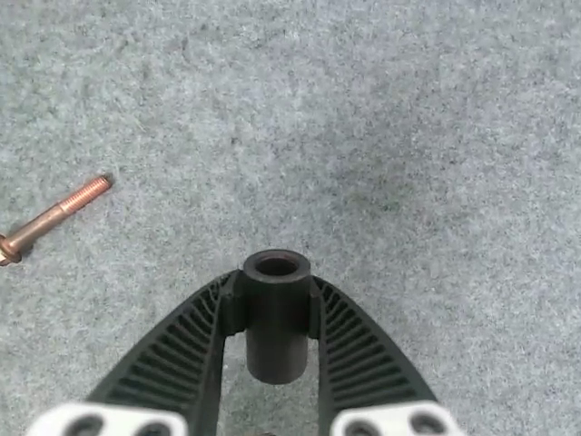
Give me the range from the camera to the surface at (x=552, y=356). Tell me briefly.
The surface at (x=552, y=356) sits about 265 millimetres away.
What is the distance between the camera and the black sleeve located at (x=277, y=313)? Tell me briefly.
About 119 millimetres from the camera.
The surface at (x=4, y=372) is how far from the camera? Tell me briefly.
Maybe 234 millimetres.
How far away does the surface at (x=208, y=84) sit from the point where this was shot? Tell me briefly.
Estimated at 265 millimetres.
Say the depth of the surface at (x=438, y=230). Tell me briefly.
Roughly 268 millimetres from the viewpoint.
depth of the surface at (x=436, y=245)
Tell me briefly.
Roughly 266 millimetres from the viewpoint.
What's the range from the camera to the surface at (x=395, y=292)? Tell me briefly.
260 millimetres from the camera.
